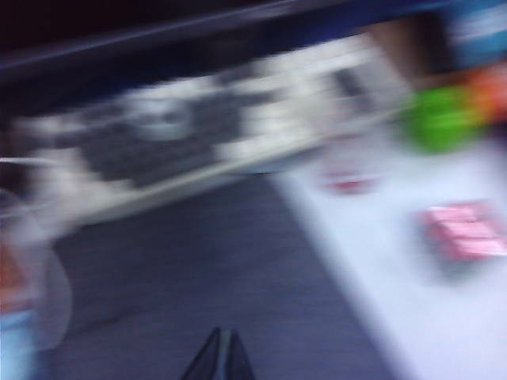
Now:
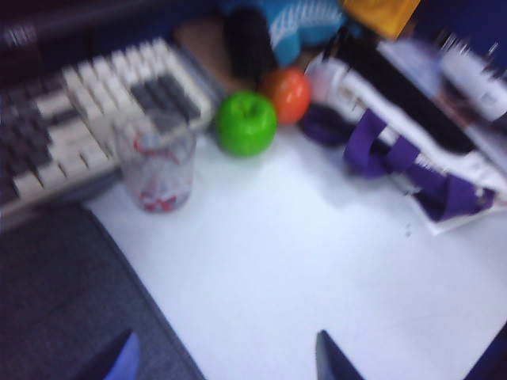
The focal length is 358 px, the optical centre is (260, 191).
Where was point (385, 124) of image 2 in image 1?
out of view
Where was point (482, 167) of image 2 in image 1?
out of view
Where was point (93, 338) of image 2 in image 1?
[283, 298]
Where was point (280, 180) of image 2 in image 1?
[471, 179]
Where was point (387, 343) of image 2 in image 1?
out of view
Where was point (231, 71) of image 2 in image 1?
[420, 64]
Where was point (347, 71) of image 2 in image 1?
out of view
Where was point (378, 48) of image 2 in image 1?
out of view
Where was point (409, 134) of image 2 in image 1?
out of view
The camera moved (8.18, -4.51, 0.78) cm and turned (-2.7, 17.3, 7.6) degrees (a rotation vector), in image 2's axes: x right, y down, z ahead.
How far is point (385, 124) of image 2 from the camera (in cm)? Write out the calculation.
Same point in image 1: out of view, so can't triangulate
Depth by eye ≈ 46.6 cm
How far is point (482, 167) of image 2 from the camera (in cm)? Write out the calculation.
Same point in image 1: out of view, so can't triangulate
Depth by eye ≈ 49.1 cm
